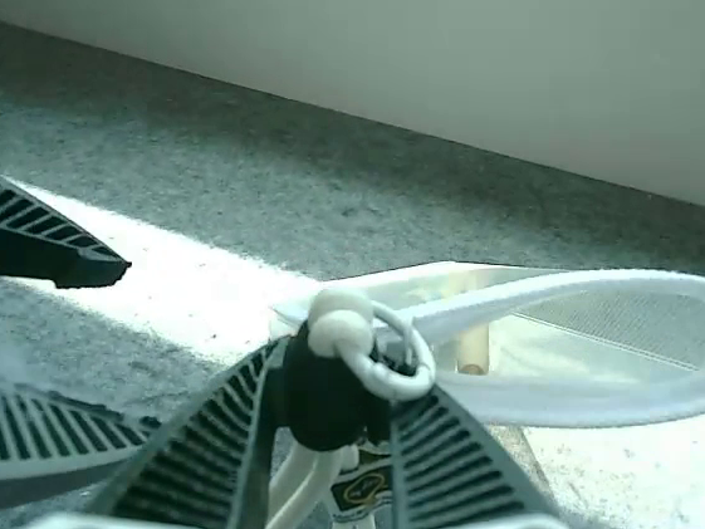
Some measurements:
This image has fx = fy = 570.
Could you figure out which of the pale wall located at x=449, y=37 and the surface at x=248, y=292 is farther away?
The pale wall located at x=449, y=37, by depth.

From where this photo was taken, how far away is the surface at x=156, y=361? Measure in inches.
Looks like 12.1 inches.

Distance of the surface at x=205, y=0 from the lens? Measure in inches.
Estimated at 19.7 inches.

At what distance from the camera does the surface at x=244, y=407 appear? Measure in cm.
9.9 centimetres.

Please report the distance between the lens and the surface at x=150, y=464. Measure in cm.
Maybe 8.3 centimetres.

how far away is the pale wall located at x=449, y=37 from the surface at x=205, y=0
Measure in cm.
Straight line: 22.0 centimetres.

